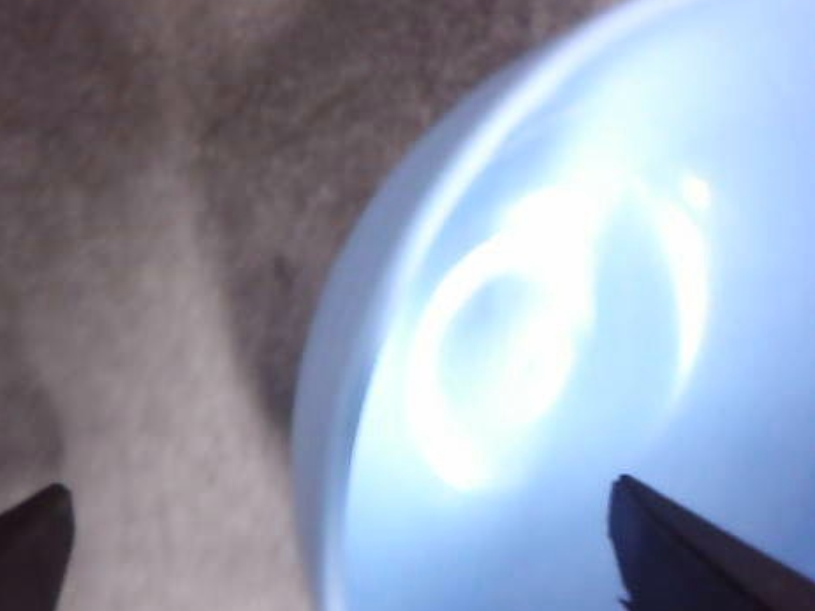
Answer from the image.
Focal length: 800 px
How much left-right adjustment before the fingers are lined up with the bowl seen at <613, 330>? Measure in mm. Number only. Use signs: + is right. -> 54
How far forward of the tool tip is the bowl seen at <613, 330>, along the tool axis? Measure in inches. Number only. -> 1.8
